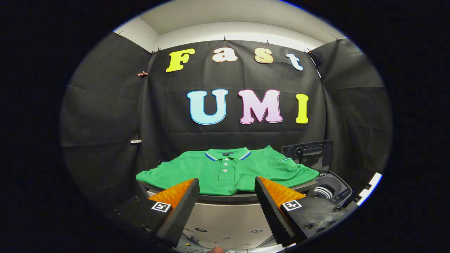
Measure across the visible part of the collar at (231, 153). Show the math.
Physical size ≈ 15.7 cm
Edges: (205, 155), (250, 153)
Size in the image = √((250 − 205)² + (155 − 153)²) = 45 px
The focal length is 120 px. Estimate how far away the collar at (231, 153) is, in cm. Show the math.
Distance = focal length × physical size / size in the image = 120 × 15.7 / 45 = 41.9 cm
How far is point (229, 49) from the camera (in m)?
0.850
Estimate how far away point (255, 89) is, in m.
0.895
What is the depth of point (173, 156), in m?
0.905
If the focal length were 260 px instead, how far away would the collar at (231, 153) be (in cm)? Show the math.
Distance = focal length × physical size / size in the image = 260 × 15.7 / 45 = 90.7 cm
